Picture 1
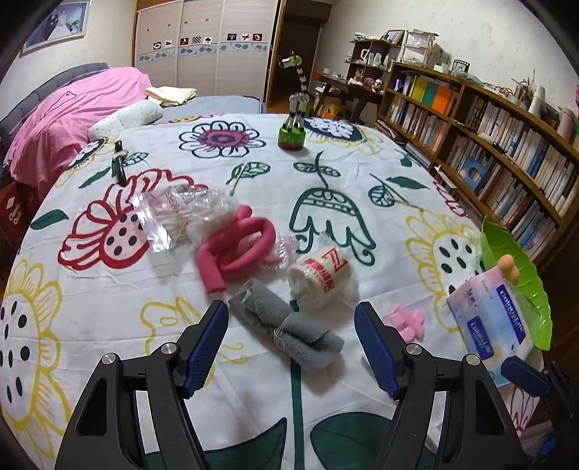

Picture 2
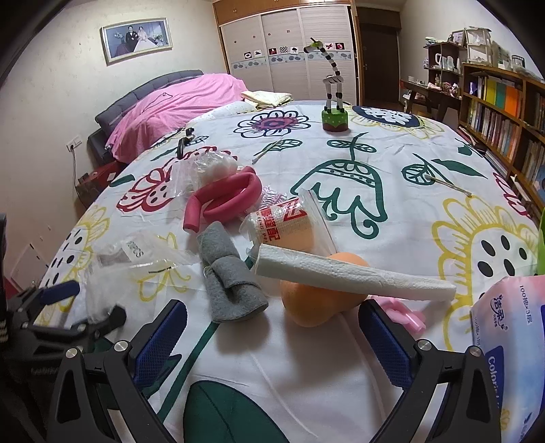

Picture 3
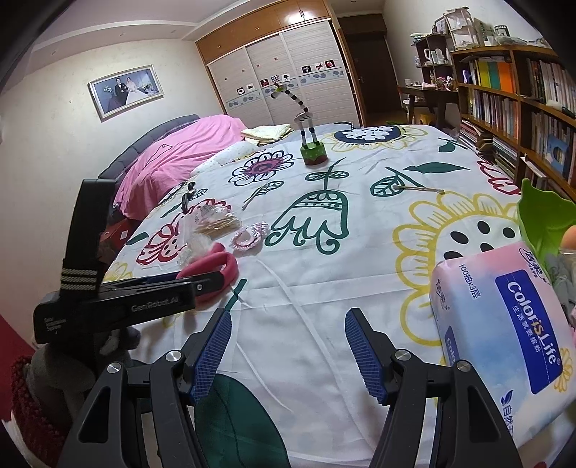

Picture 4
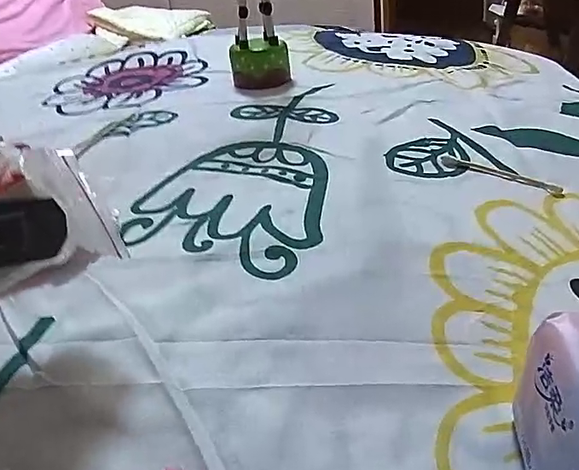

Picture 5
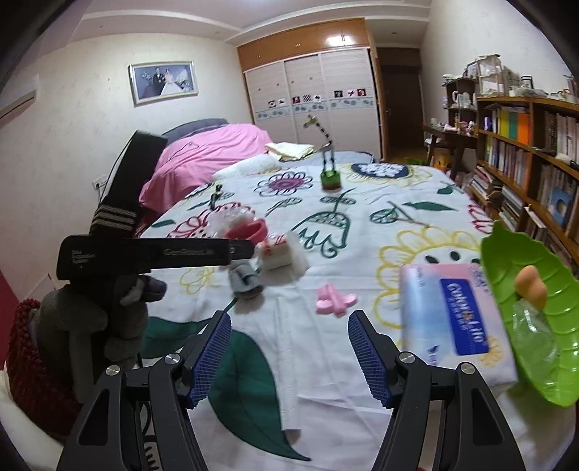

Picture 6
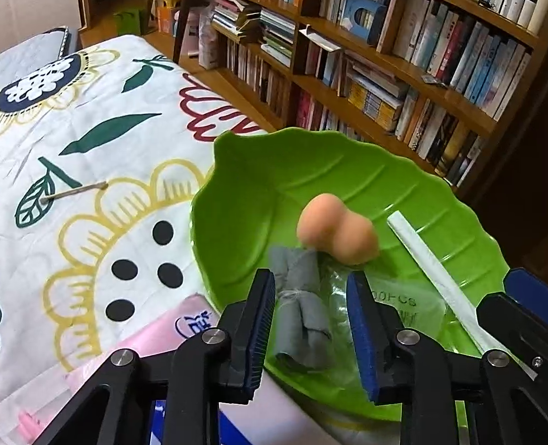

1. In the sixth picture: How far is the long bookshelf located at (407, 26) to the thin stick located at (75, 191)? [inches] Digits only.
33.8
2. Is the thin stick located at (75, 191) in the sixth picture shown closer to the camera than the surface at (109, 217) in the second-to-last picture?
no
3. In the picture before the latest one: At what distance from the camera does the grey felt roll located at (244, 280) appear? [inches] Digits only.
9.8
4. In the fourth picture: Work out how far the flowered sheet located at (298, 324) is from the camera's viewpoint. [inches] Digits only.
7.2
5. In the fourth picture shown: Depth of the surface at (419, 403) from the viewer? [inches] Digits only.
6.0
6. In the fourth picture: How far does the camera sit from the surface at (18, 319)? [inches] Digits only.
7.5
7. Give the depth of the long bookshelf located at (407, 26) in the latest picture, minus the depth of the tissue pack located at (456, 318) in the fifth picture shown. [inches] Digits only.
21.1
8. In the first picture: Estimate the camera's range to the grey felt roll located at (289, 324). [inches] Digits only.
5.6
